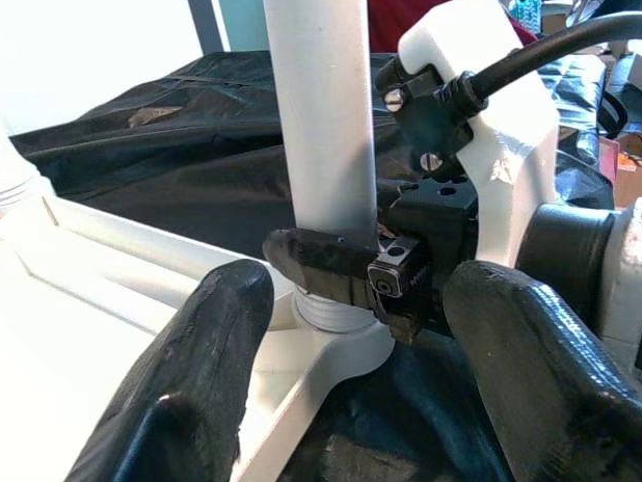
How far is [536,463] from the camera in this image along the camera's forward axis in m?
0.067

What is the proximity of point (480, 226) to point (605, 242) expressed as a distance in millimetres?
33

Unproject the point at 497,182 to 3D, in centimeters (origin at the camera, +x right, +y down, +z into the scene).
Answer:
(4.9, -1.6, 11.8)

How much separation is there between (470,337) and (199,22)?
895 mm

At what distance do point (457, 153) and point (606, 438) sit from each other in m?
0.086

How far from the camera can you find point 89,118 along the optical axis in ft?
1.716

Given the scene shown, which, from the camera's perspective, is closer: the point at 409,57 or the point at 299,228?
the point at 409,57

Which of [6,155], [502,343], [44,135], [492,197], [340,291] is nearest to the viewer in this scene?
[502,343]

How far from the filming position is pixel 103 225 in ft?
0.971

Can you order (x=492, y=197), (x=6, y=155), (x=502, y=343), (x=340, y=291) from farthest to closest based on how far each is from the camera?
(x=6, y=155)
(x=340, y=291)
(x=492, y=197)
(x=502, y=343)

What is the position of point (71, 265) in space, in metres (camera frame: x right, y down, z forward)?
(-0.171, 0.017, 0.290)

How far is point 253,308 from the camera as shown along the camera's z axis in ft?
0.280

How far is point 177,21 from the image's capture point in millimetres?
780

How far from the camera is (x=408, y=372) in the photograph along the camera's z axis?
0.207 meters

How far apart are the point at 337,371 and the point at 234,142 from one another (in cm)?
26.5

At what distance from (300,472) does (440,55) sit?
0.163 m

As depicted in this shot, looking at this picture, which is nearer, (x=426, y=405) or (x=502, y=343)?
(x=502, y=343)

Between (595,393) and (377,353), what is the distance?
0.154 m

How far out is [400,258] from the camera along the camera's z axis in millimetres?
140

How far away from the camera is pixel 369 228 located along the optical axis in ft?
0.582

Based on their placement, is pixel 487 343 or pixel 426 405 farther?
pixel 426 405

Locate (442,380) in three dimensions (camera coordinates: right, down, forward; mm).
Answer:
(58, 67, 201)

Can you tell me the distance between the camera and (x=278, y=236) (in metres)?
0.179
